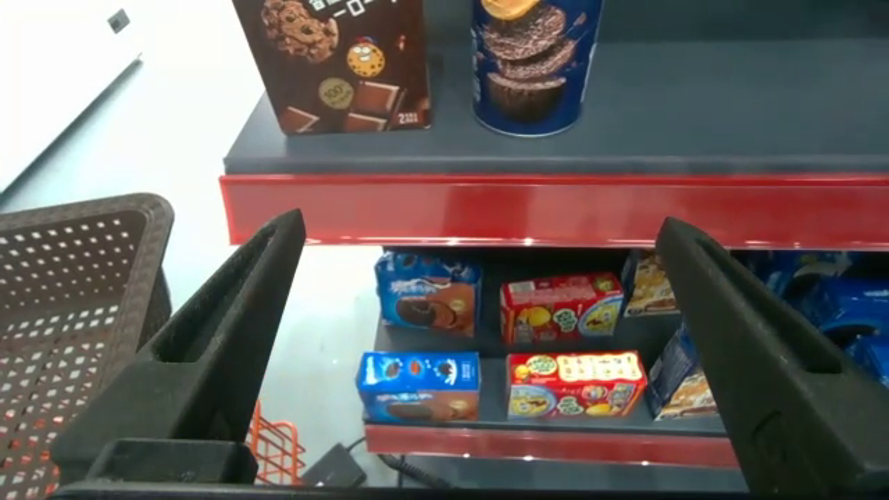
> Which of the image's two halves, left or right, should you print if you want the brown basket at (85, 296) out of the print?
right
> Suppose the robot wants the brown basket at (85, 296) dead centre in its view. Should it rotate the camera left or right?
left
